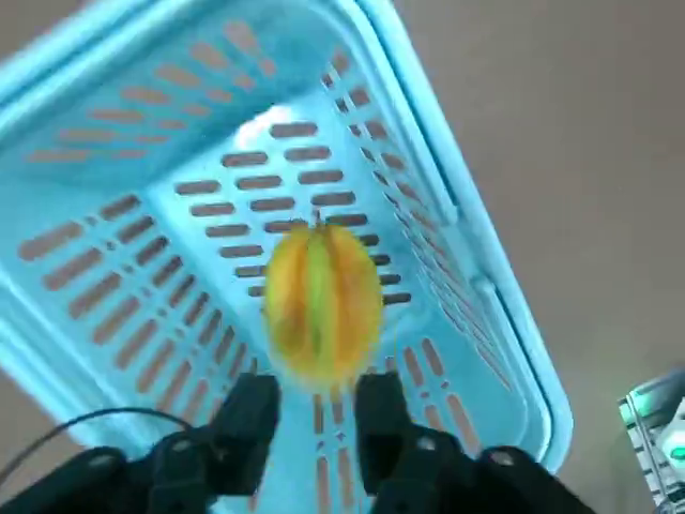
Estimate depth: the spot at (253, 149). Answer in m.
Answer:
0.336
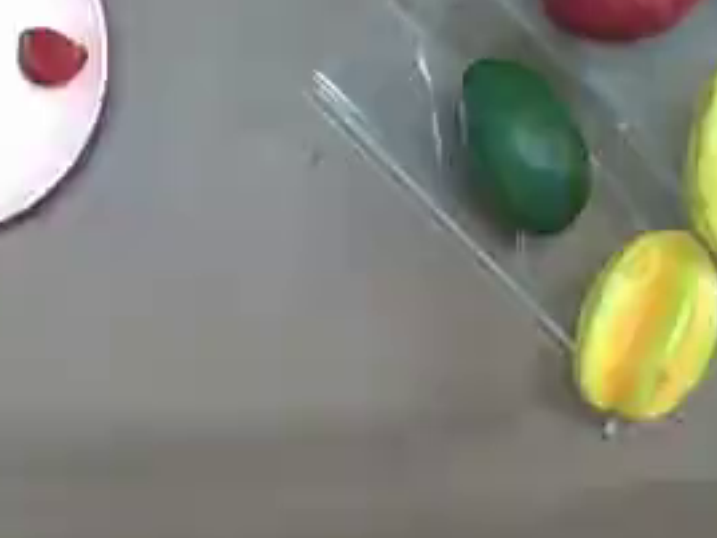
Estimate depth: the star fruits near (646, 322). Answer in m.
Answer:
0.569
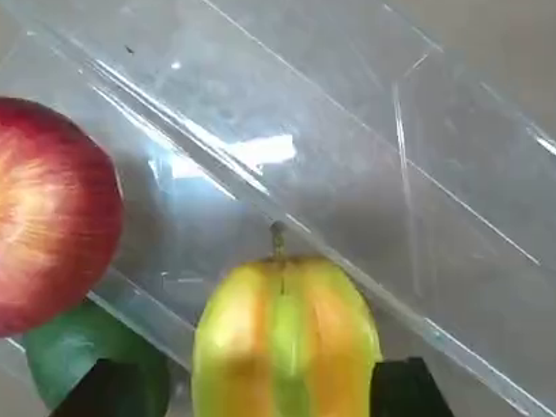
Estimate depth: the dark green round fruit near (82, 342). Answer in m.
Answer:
0.242
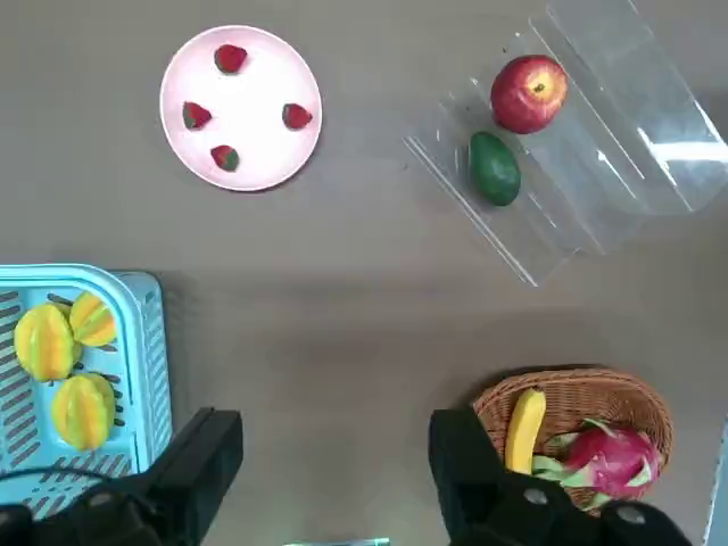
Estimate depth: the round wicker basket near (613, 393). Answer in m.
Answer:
0.682
